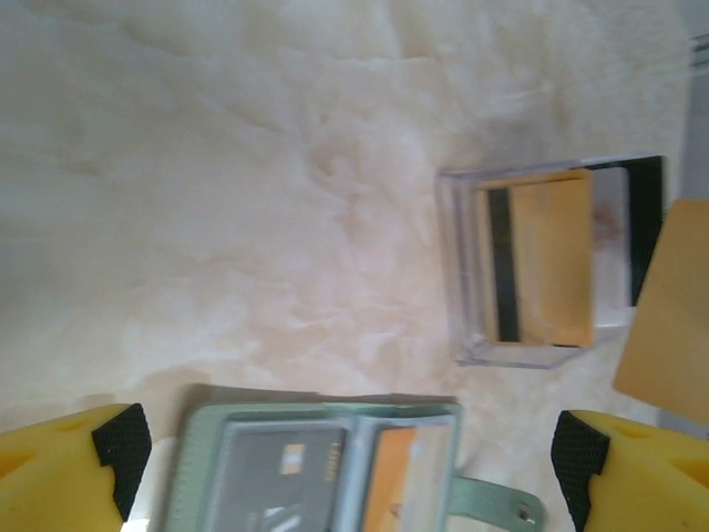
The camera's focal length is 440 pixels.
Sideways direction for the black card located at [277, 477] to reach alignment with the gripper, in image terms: right.
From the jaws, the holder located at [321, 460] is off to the left as seen in the photo.
